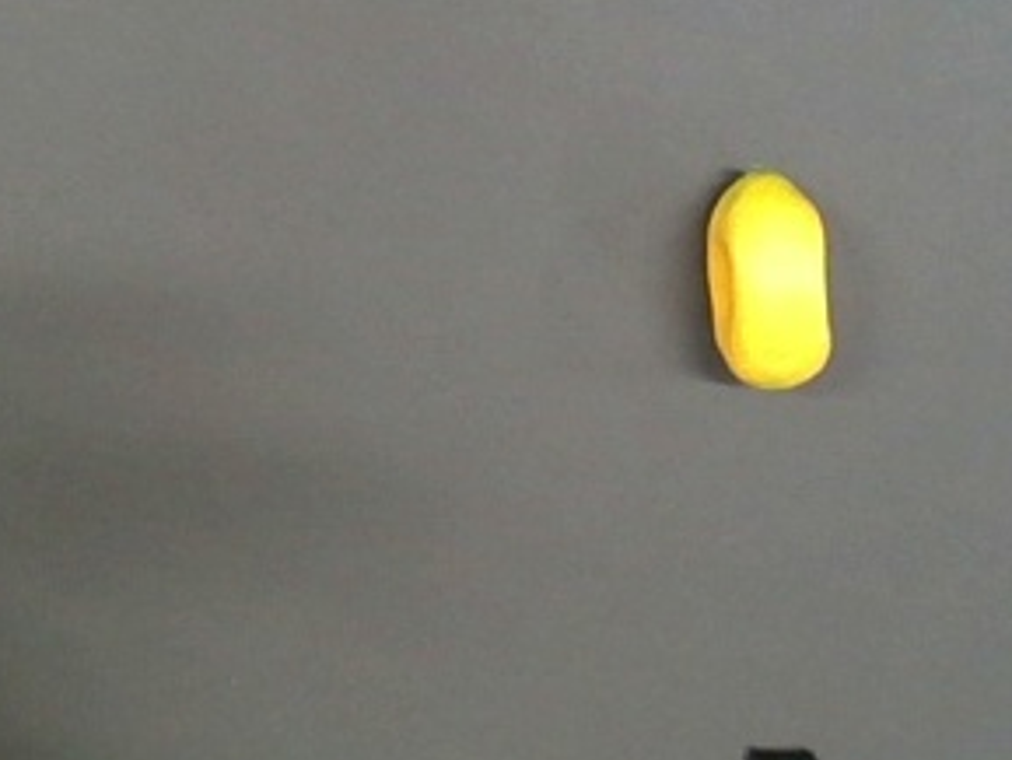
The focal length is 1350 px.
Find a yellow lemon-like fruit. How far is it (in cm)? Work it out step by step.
Pixel: (768, 239)
Edges: (761, 172), (775, 385)
Size in pixels = √((775 − 761)² + (385 − 172)²) = 213 px
Physical size ≈ 8.2 cm
Depth = focal length × physical size ÷ size in pixels = 1350 × 8.2 ÷ 213 = 52.0 cm
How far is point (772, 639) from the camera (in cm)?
59.1
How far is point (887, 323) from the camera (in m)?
0.555
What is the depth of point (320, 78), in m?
0.536
